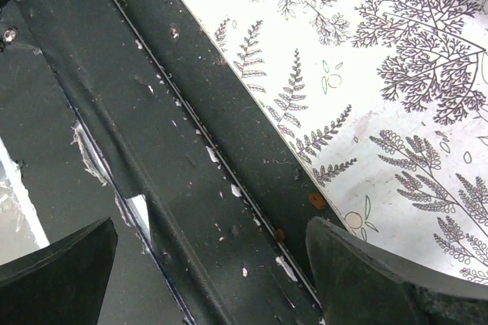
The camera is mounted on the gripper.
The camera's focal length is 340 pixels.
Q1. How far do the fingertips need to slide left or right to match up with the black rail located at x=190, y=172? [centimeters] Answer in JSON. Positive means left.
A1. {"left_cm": 1.1}

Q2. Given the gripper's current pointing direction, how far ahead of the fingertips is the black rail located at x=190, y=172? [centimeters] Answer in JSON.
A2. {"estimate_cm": 4.6}

